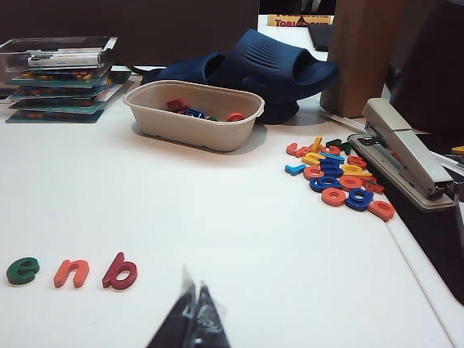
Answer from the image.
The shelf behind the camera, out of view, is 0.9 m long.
How far ahead of the fingertips is the stapler at pixel (406,154), measured along the gripper's pointing direction?
27.8 centimetres

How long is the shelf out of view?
The shelf is 0.9 m long.

can u tell if the stapler at pixel (406,154) is left or right of gripper
right

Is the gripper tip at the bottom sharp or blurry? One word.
Blurry

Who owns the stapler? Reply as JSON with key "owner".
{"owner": "can't tell from the photo"}

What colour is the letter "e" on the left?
The letter "e" is green.

